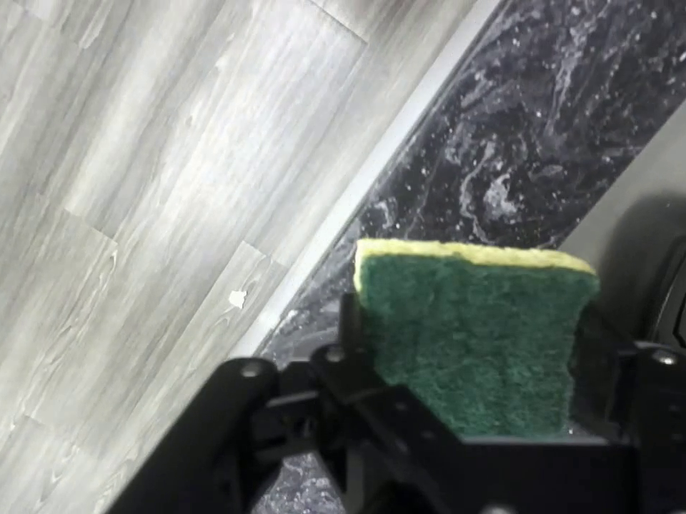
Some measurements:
Need depth of the spot at column 526, row 55 from the camera. Report lengths in centimetres.
=> 22.1 centimeters, roughly.
As seen in the photo, which lies farther from the camera: the spot at column 102, row 355 or the spot at column 671, row 375?
=> The spot at column 102, row 355, by depth.
depth from camera for the spot at column 624, row 450
Report lengths in centimetres.
=> Somewhere near 9.3 centimeters.
Which one is more in the foreground, the spot at column 56, row 258 or the spot at column 552, row 47?
=> Should be the spot at column 552, row 47.
How far off is the spot at column 671, row 375 from the spot at column 99, row 362? Report lengths in centimetres.
=> ~151.1 centimeters
Depth reading at the spot at column 99, row 362? Report lengths in centimetres.
=> Roughly 142.0 centimeters.
The spot at column 102, row 355 from the spot at column 552, row 47, distance? Report lengths in centimetres.
=> Roughly 143.6 centimeters.
Estimate, in the real 3D scene, the distance from the spot at column 526, row 55 to the spot at column 624, row 450. Report lengths in centimetres.
=> I get 17.9 centimeters.
